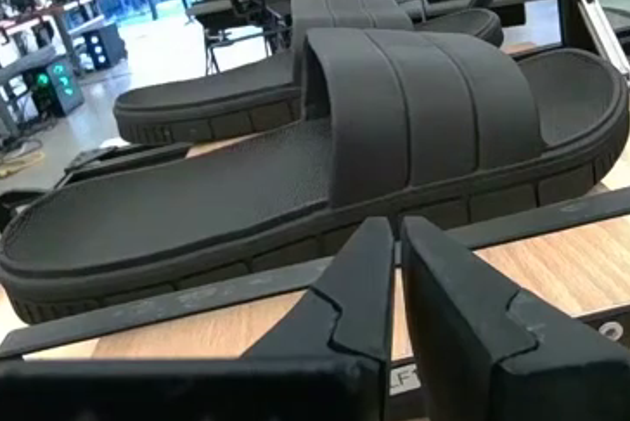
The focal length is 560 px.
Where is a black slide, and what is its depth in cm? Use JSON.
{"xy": [452, 134], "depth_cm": 20.1}
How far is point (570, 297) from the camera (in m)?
0.177
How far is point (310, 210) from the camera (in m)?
0.205
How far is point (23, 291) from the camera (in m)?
0.205
